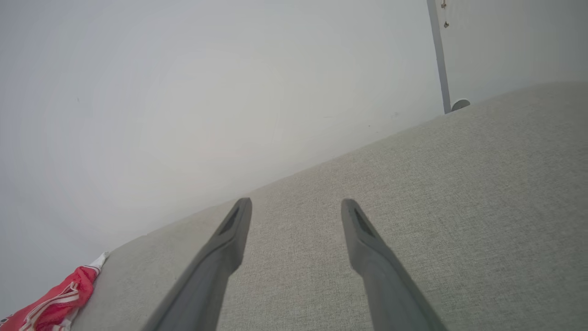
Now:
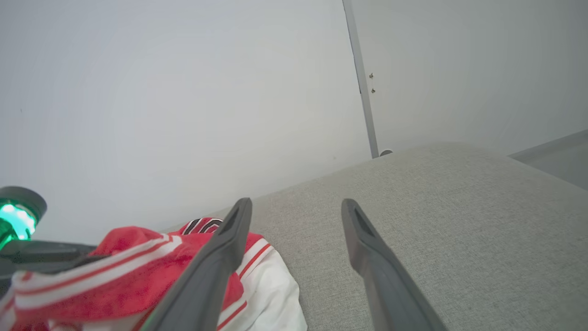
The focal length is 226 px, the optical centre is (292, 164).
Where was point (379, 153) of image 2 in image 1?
[451, 106]
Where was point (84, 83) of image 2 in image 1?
[127, 60]
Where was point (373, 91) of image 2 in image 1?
[446, 25]
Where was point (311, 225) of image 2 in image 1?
[386, 198]
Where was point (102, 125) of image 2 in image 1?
[151, 102]
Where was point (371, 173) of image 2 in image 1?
[456, 130]
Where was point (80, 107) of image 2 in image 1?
[128, 86]
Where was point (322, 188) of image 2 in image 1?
[391, 152]
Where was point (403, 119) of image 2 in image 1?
[485, 58]
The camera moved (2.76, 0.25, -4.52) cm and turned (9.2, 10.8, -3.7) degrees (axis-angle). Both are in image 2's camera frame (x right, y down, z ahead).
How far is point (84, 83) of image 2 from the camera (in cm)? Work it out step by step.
Match in image 1: (127, 60)
Lens distortion: too large to triangulate
Estimated depth: about 46.0 cm
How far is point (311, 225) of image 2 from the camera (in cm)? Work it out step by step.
Match in image 1: (386, 198)
Lens distortion: small
With the camera's turn undone = (386, 198) rotated by (-9.2, -10.8, 3.7) degrees = (338, 238)
Shift in x = 338 - 311 = 27 px
Pixels from centre = 338 - 292 = 46 px
Depth = (focal length * move right - pixels from centre * move ahead) / shift = (226 * 2.76 - 46 * (-4.52)) / 27 = (623.76 - (-207.92)) / 27 = 831.68 / 27 = 30.8 cm
